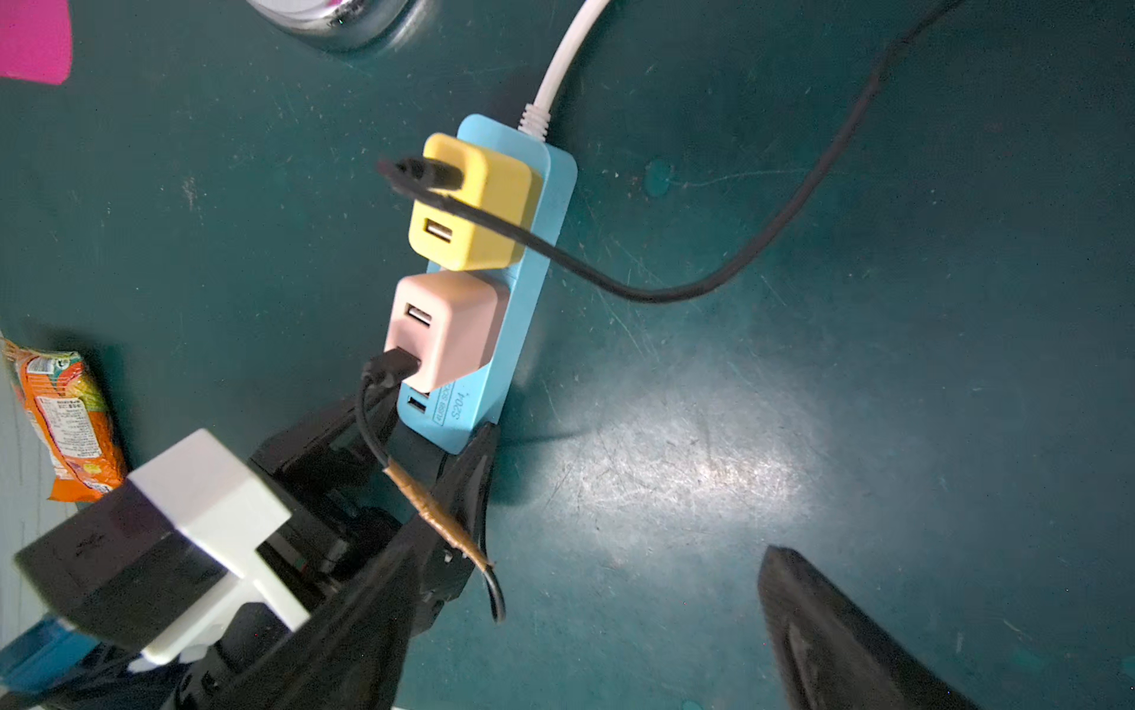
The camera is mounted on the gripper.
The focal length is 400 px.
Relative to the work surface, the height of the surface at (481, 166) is 7.2 cm.
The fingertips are 12.6 cm off the work surface.
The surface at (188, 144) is 0.0 cm above the work surface.
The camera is 20.3 cm above the work surface.
